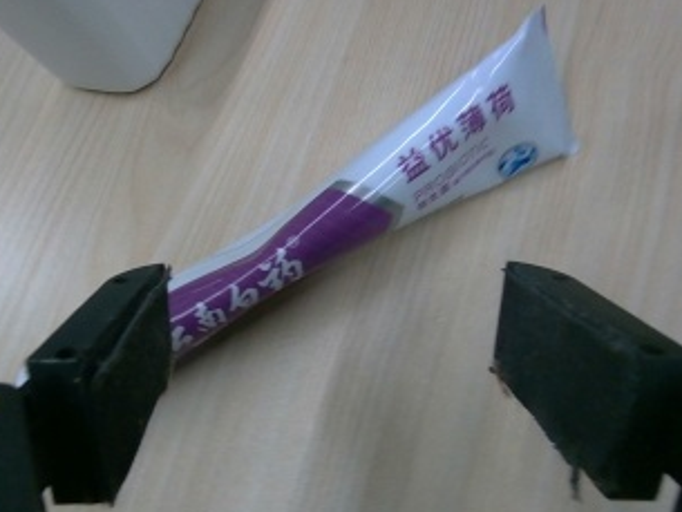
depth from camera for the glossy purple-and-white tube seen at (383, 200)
about 0.140 metres

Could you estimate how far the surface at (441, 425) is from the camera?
about 0.145 metres

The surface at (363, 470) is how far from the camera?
about 0.145 metres

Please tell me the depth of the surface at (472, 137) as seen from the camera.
about 0.142 metres

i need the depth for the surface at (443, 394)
about 0.148 metres

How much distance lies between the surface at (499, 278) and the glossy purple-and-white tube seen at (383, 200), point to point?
about 0.046 metres

